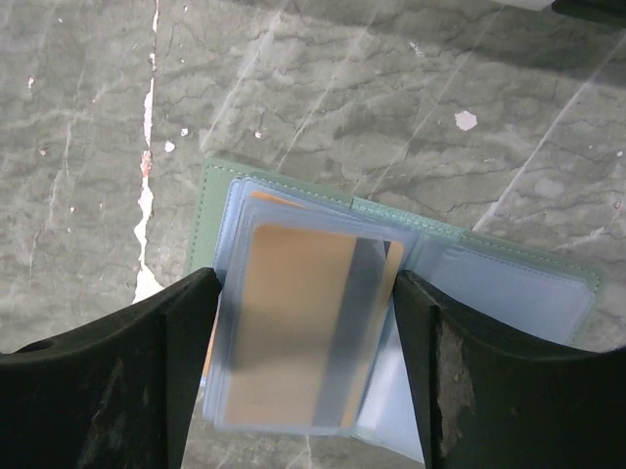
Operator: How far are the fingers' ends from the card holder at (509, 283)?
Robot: About 7.6 centimetres.
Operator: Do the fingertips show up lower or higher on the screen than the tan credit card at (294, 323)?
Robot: Higher.
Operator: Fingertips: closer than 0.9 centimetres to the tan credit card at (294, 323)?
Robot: Nope.
